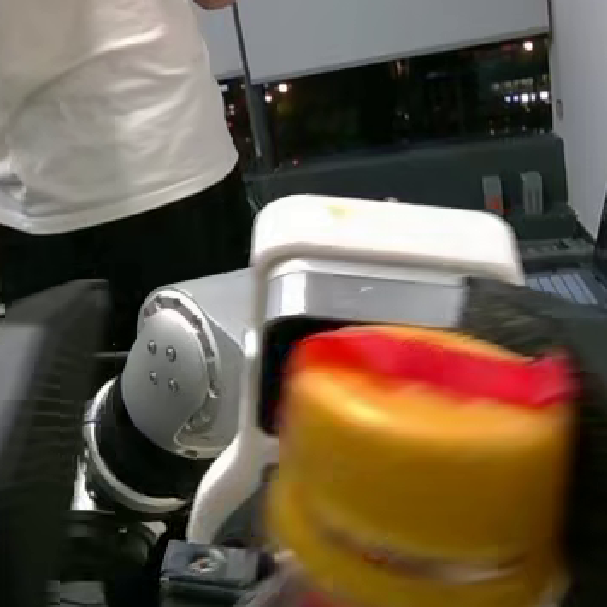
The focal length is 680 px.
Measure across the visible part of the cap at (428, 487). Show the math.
Physical span ≈ 3.3 cm
Edge pixels: (272, 477), (566, 496)
Span in pixels = √((566 − 272)² + (496 − 477)²) = 295 px
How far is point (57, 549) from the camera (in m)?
0.08
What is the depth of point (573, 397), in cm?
7.6
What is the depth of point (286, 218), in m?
0.12
